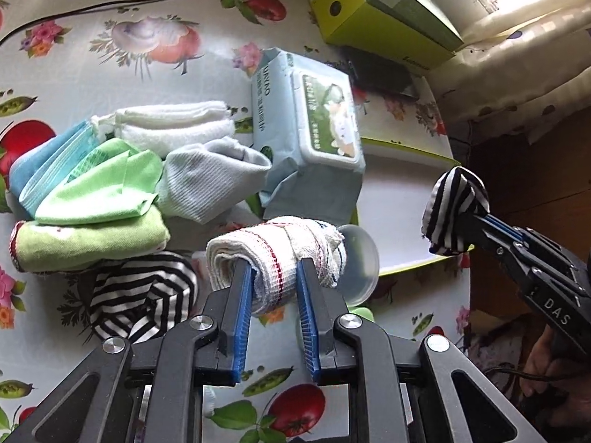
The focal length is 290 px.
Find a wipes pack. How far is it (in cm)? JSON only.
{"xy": [303, 104], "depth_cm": 24.1}
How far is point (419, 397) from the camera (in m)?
0.055
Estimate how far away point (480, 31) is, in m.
0.429
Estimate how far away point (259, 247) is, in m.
0.122
